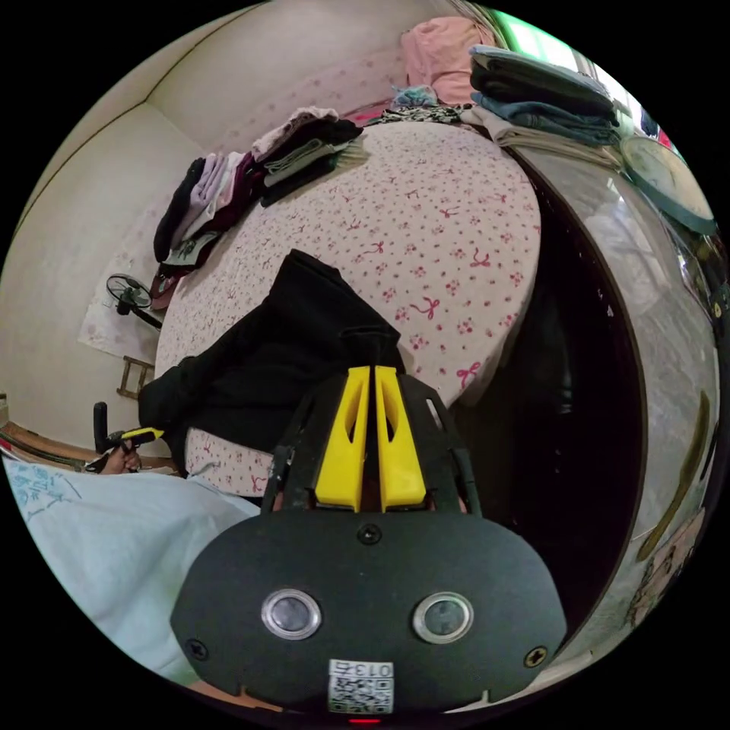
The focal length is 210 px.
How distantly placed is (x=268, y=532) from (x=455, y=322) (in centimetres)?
21.3

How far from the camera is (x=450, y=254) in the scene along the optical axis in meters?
0.221

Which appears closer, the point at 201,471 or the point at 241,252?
the point at 201,471

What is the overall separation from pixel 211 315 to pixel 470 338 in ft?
1.724

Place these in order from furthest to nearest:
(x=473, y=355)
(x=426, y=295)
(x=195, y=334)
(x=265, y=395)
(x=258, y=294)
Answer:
(x=195, y=334), (x=258, y=294), (x=265, y=395), (x=426, y=295), (x=473, y=355)

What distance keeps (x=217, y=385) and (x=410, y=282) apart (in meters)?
0.328

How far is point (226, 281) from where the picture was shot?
0.426 metres

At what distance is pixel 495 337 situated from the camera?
180mm

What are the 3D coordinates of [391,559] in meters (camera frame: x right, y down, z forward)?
(0.006, 0.045, 0.039)

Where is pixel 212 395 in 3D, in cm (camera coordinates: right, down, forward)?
(-26.6, 4.4, 31.0)

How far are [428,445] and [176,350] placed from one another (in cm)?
70.4

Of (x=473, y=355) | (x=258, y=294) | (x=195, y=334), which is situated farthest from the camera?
(x=195, y=334)

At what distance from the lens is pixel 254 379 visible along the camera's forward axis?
0.272 meters

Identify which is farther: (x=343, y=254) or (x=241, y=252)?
(x=241, y=252)

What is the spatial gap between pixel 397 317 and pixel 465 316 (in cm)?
7.2

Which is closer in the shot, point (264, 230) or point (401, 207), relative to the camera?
point (401, 207)

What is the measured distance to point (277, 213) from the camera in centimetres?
43.8

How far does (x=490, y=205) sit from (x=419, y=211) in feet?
0.344

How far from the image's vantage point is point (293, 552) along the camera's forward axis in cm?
3.9

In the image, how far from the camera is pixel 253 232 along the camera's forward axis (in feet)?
1.501

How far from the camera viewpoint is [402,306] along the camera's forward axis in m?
0.226

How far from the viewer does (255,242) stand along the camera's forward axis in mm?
426

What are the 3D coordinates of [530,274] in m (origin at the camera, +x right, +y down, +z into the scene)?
(0.179, -0.105, 0.178)
